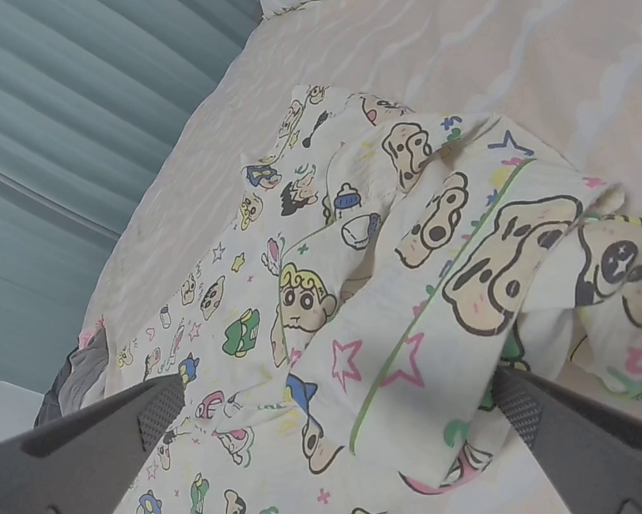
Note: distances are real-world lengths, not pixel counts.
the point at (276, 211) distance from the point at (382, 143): 5 inches
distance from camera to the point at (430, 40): 10 inches
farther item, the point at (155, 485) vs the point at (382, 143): the point at (155, 485)
